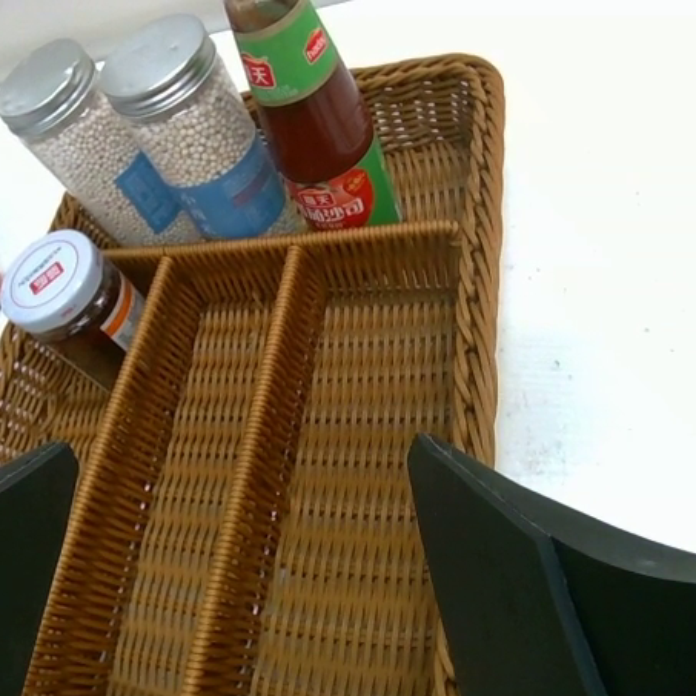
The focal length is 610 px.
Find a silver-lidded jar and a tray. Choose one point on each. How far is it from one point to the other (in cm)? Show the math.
Silver-lidded jar: pixel (168, 83), depth ≈ 27.1 cm
Tray: pixel (243, 590), depth ≈ 27.2 cm
Difference in the image plane ≈ 23.1 cm
Depth difference = 27.2 - 27.1 = 0.1 cm
Straight-line distance = √(difference in the image plane² + depth difference²) = √(23.1² + 0.1²) = 23.1 cm
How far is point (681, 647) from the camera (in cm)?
5.3
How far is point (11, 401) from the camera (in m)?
0.374
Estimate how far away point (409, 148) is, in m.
0.387
